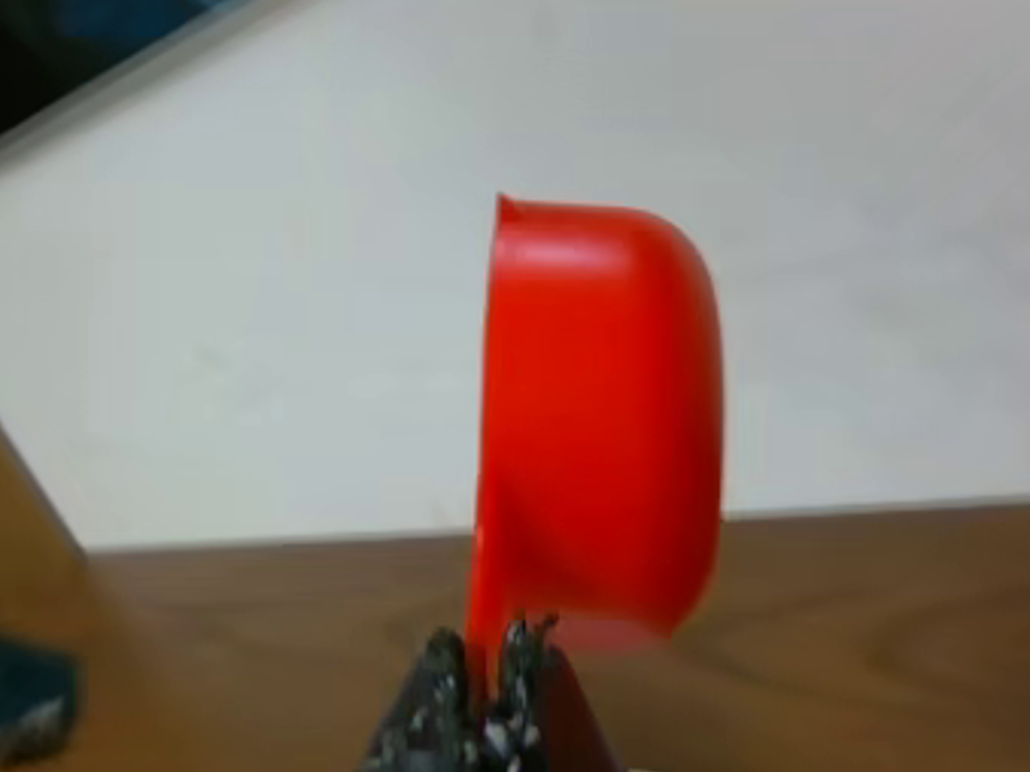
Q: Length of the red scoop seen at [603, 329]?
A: It's 0.04 metres long.
